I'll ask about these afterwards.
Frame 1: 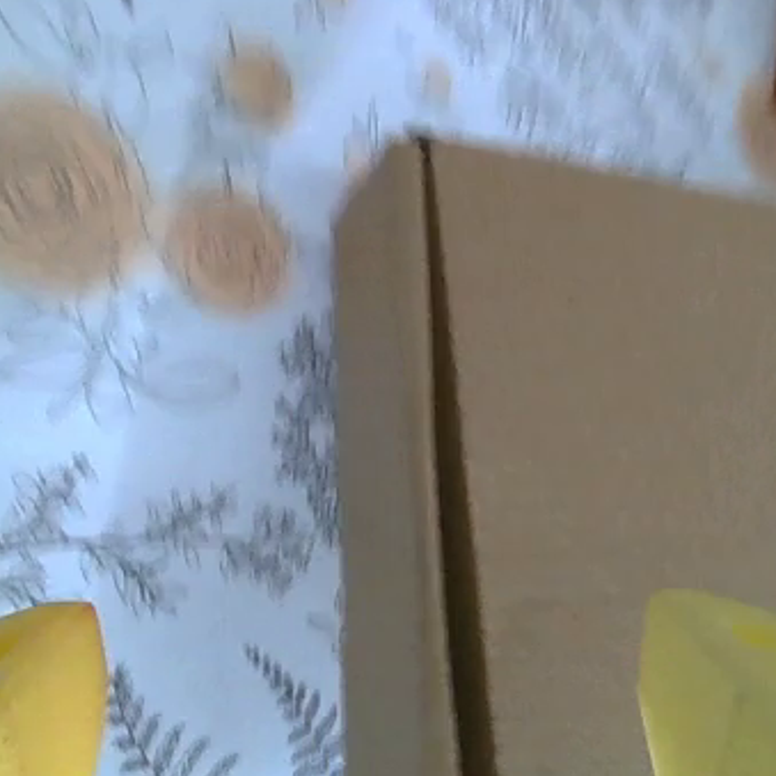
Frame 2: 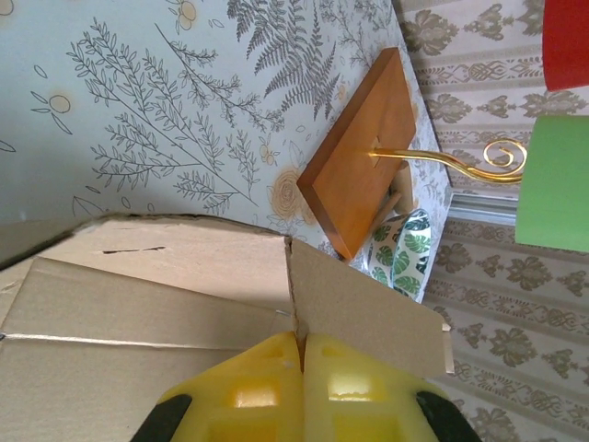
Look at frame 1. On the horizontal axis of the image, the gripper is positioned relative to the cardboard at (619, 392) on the left.
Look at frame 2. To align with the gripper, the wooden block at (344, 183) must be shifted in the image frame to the left.
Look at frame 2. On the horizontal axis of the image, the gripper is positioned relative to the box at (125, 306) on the right.
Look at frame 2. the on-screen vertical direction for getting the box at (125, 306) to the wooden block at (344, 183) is up
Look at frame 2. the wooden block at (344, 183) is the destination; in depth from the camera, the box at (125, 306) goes farther
